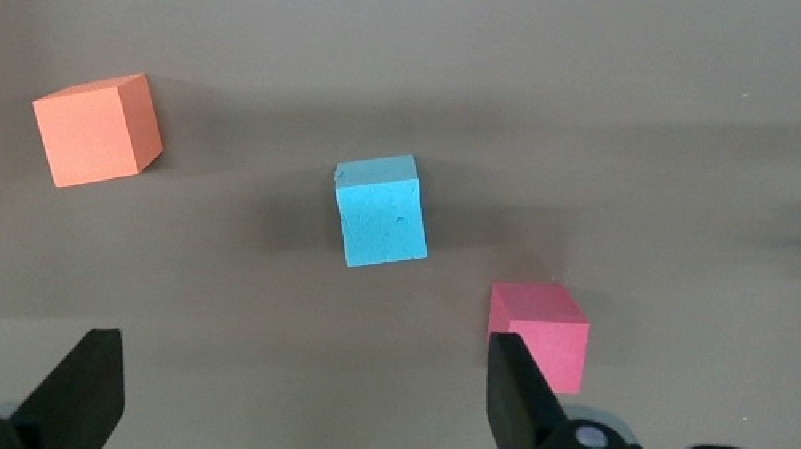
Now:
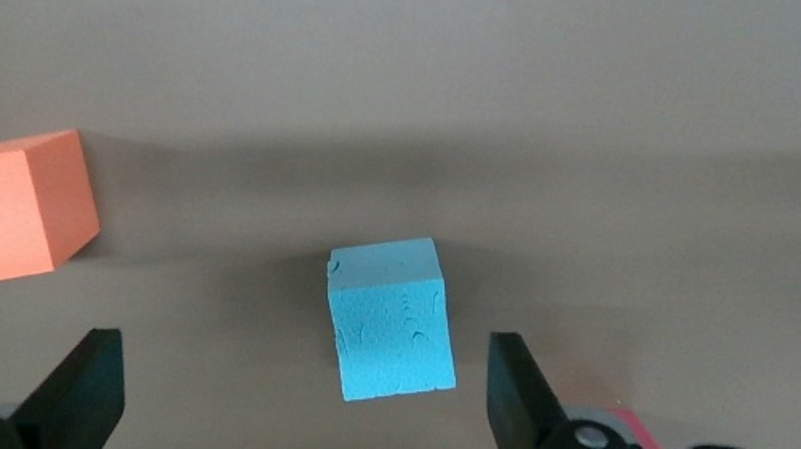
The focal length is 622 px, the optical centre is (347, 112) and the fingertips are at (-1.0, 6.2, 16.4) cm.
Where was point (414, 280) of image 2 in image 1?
[397, 180]
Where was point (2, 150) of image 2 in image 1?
[100, 87]
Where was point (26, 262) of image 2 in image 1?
[118, 168]
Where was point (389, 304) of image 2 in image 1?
[380, 197]
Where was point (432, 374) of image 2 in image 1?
[410, 248]
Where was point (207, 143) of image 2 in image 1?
[243, 83]
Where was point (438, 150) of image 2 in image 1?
[418, 89]
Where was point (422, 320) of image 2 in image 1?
[403, 208]
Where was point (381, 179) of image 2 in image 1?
[375, 111]
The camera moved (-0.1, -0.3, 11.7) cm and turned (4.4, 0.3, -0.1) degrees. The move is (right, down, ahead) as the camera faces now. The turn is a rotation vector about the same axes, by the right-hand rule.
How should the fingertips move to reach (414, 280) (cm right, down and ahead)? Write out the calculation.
Match in image 1: (397, 180)
Lens distortion: small
Corrected for the turn = (397, 180) rotated by (-4.4, -0.3, 0.1) degrees = (394, 229)
Shift in y = 229 − 280 = -51 px
Pixels from centre = 229 − 112 = 117 px
Depth = (focal length × move down − pixels from centre × move ahead) / shift = (622 × (-0.3) − 117 × 11.7) / (-51) = (-186.6 − 1368.9) / (-51) = -1555.5 / (-51) = 30.5 cm
Right of the camera = (x − centre x) × depth / focal length = (414 − 347) × 30.5 / 622 = 3.3 cm
Down from the camera = (y − centre y) × depth / focal length = (280 − 112) × 30.5 / 622 = 8.2 cm
From the fingertips = (right, down, depth) − fingertips = (3.3, 8.2, 30.5) − (-1.0, 6.2, 16.4) = (4.3, 2.0, 14.1) cm
Would closing now pinch that exact spot? no
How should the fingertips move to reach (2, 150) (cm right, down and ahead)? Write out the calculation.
Match in image 1: (100, 87)
Lens distortion: small
Corrected for the turn = (100, 87) rotated by (-4.4, -0.3, 0.1) degrees = (96, 134)
Shift in x = 96 − 2 = 94 px
Pixels from centre = 96 − 347 = -251 px
Depth = (focal length × move right − pixels from centre × move ahead) / shift = (622 × (-0.1) − (-251) × 11.7) / 94 = (-62.2 − (-2936.7)) / 94 = 2874.5 / 94 = 30.6 cm
Right of the camera = (x − centre x) × depth / focal length = (2 − 347) × 30.6 / 622 = -17.0 cm
Down from the camera = (y − centre y) × depth / focal length = (150 − 112) × 30.6 / 622 = 1.9 cm
From the fingertips = (right, down, depth) − fingertips = (-17.0, 1.9, 30.6) − (-1.0, 6.2, 16.4) = (-16.0, -4.3, 14.2) cm
Would closing now pinch that exact spot? no
